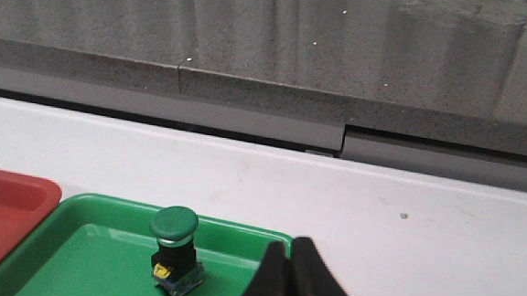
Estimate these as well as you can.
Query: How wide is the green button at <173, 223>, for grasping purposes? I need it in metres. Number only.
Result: 0.037
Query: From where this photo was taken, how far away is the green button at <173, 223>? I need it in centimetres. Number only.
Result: 36.8
